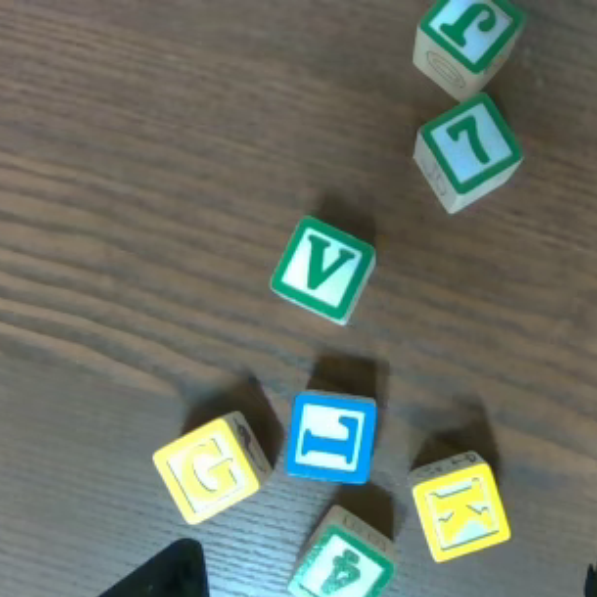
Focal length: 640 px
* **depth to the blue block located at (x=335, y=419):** 232 mm
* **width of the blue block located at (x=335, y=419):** 31 mm
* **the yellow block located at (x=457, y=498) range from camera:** 233 mm
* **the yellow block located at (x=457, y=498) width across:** 29 mm
